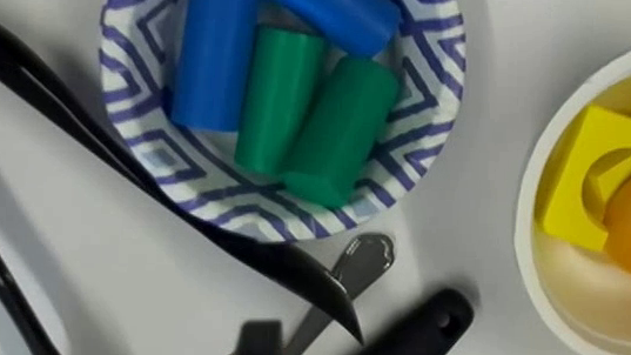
### Of the spot at pixel column 139, row 105 and the spot at pixel column 456, row 314, which is a longer way from the camera? Tell me briefly.
Farther: the spot at pixel column 456, row 314

### Looking at this photo, what's the depth of the spot at pixel column 628, row 349? Answer in a sentence.
Its depth is about 41.3 cm.

### Checking: how far is the spot at pixel column 139, row 105 from the spot at pixel column 382, row 342? Tell me briefly.
16.6 cm

### How far off is the spot at pixel column 178, row 349 from the spot at pixel column 455, row 12? Tell me briefly.
Best guess: 20.7 cm.

### Straight-line distance, the spot at pixel column 456, row 314 to the spot at pixel column 100, row 306? Answer in a sentence.
That's roughly 17.5 cm.

### What's the z-distance of the spot at pixel column 178, row 349 from the camera? Answer in a sentence.
It's 42.3 cm away.

### Guess how far the spot at pixel column 455, row 12 is from the lens. Tell me briefly.
About 37.2 cm from the camera.

### Let me know the depth of the spot at pixel column 382, row 342. Tell me briefly.
About 42.6 cm from the camera.

